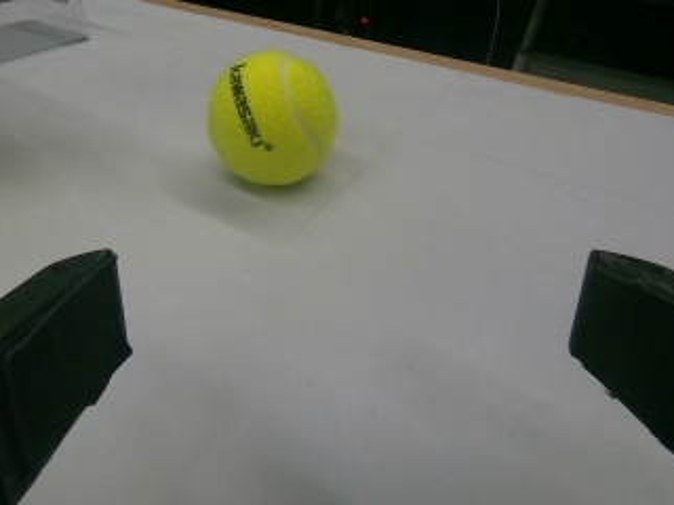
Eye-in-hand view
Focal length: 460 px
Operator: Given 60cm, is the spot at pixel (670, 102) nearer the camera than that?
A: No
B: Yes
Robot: A
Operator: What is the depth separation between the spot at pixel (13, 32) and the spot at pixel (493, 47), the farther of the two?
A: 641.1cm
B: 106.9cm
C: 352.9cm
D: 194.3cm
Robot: B
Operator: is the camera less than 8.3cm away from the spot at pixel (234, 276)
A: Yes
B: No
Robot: B
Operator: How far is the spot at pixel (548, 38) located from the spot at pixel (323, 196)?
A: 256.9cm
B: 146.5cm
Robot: B
